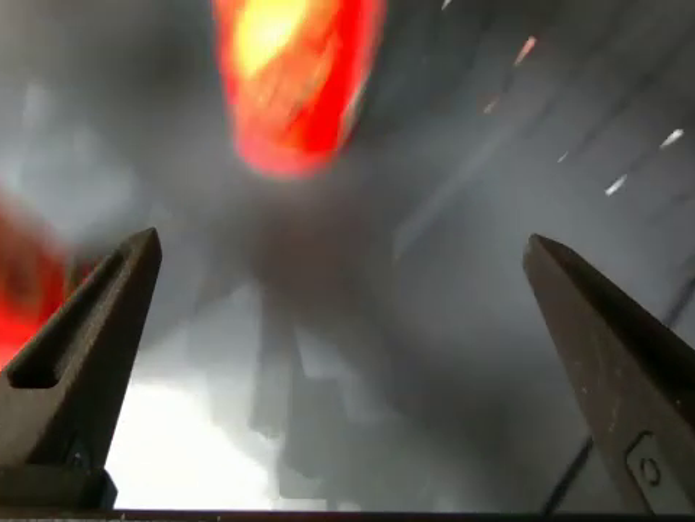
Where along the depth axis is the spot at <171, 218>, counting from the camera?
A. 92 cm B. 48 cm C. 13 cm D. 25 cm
D
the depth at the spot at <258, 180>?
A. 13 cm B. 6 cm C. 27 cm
C
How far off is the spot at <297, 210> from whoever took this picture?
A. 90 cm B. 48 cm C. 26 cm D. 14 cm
C
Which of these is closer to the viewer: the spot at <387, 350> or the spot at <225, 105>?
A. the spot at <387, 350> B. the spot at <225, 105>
A
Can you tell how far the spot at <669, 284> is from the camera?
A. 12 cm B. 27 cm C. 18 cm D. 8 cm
B
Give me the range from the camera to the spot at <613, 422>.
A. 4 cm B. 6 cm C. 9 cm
C
